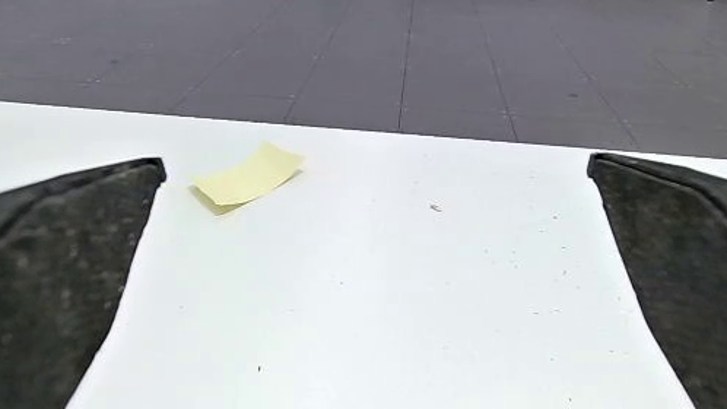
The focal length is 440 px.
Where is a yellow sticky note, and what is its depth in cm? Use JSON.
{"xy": [272, 165], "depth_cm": 39.8}
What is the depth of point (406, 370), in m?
0.246
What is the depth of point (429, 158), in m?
0.424
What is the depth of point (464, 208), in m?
0.364
